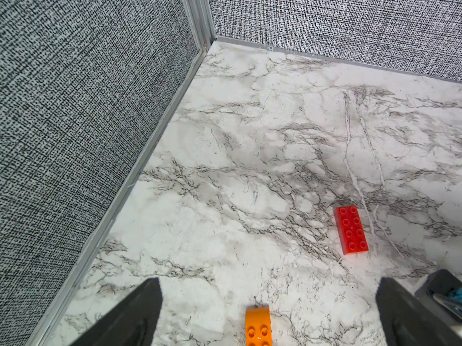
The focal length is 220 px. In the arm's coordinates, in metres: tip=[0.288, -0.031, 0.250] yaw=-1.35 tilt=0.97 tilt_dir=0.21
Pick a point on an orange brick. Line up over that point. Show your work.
Orange brick: pixel (256, 318)
Where the gripper would land: (262, 291)
Error right in the picture ~ -0.007 m
Error up in the picture ~ -0.027 m
Picture right, in the arm's axes = (cos(yaw), sin(yaw)) = (cos(-1.35), sin(-1.35)) = (0.219, -0.976)
Picture up, in the arm's axes = (-sin(yaw), cos(yaw)) = (0.976, 0.219)
Move = error right * picture right + error up * picture up = -0.007 * (0.219, -0.976) + (-0.027) * (0.976, 0.219) = (-0.028, 0.001) m
Target = tip + move = (0.288, -0.031) + (-0.028, 0.001) = (0.260, -0.030) m
Length of the move = sqrt((-0.028)**2 + 0.001**2) = 0.028 m
Lined up to begin with (within 0.02 m)? 0.028 >= 0.02, so no
